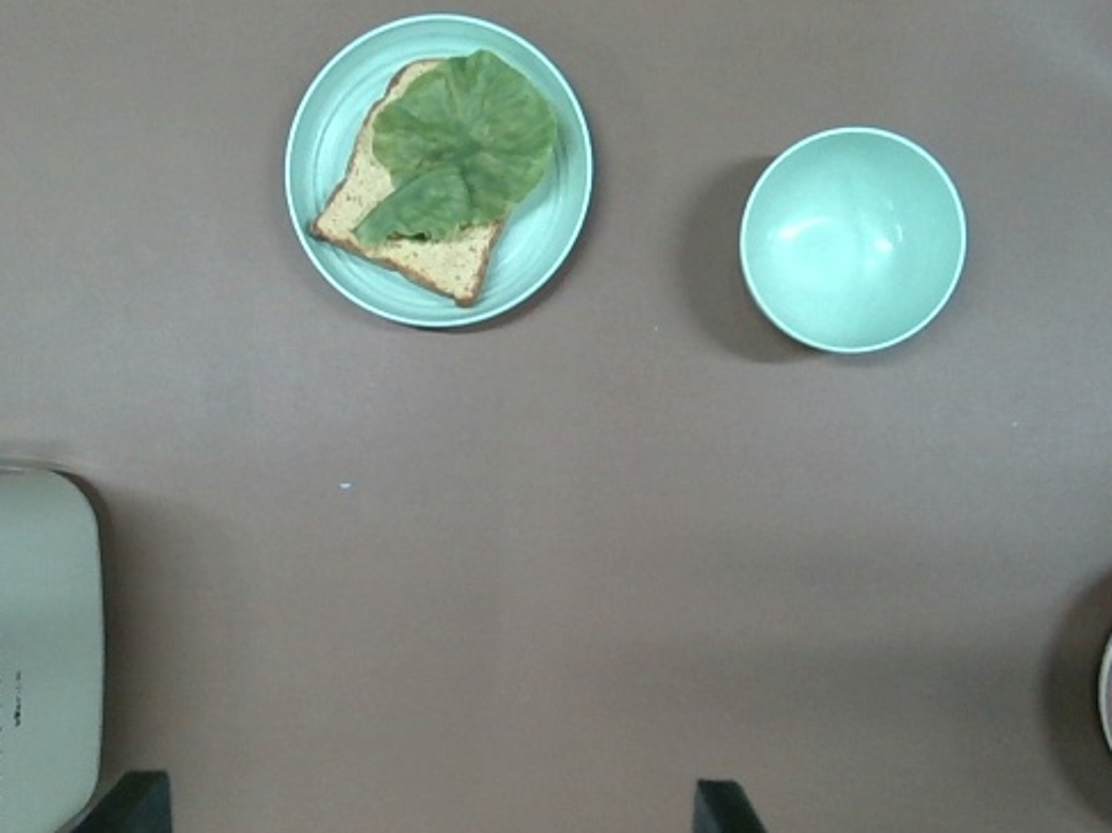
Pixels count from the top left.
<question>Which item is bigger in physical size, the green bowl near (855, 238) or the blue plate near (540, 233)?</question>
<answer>blue plate</answer>
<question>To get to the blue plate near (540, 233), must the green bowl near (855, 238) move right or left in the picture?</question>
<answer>left</answer>
